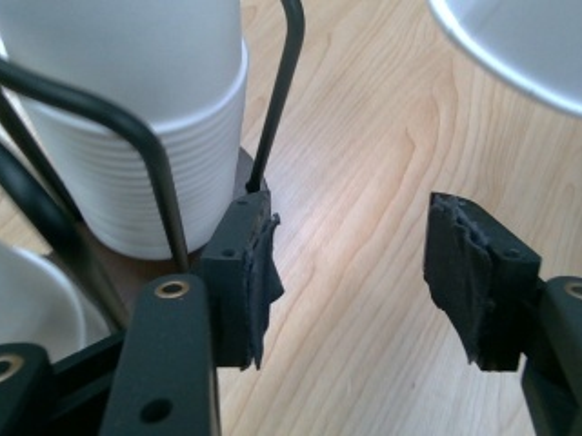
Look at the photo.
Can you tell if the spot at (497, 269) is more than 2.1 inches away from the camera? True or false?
true

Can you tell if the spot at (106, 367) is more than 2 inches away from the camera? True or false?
true

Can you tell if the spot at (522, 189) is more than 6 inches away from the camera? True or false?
true

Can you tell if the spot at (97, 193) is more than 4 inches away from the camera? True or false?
true

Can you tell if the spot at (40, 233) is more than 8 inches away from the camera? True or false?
false

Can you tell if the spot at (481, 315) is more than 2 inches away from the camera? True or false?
true

